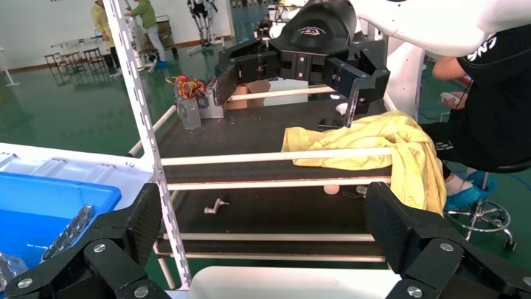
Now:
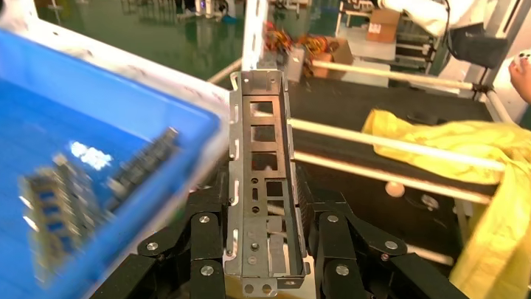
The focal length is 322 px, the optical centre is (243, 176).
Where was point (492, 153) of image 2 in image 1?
[379, 141]
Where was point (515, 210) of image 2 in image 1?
[411, 182]
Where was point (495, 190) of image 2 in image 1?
[391, 170]
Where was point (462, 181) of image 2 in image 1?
[367, 170]
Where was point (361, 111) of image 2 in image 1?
[279, 131]
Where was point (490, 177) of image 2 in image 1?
[385, 161]
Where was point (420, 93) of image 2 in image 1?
[328, 101]
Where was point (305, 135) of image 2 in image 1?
[234, 166]
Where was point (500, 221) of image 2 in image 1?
[402, 194]
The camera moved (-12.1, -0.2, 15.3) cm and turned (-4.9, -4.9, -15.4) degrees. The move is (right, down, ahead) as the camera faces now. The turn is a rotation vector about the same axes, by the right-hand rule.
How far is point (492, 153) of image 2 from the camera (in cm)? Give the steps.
Same point in image 1: (379, 141)
Lens distortion: small
Without the rotation = (379, 141) rotated by (4.9, 4.9, 15.4) degrees = (422, 154)
Disparity in x = 422 − 492 = -70 px
Pixels from centre = 422 − 243 = 179 px
Depth = (focal length × move right − pixels from centre × move ahead) / disparity = (322 × (-12.1) − 179 × 15.3) / (-70) = (-3896.2 − 2738.7) / (-70) = -6634.9 / (-70) = 94.8 cm
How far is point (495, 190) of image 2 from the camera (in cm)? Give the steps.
Same point in image 1: (391, 170)
Lens distortion: small
Without the rotation = (391, 170) rotated by (4.9, 4.9, 15.4) degrees = (425, 187)
Disparity in x = 425 − 495 = -70 px
Pixels from centre = 425 − 243 = 182 px
Depth = (focal length × move right − pixels from centre × move ahead) / disparity = (322 × (-12.1) − 182 × 15.3) / (-70) = (-3896.2 − 2784.6) / (-70) = -6680.8 / (-70) = 95.4 cm
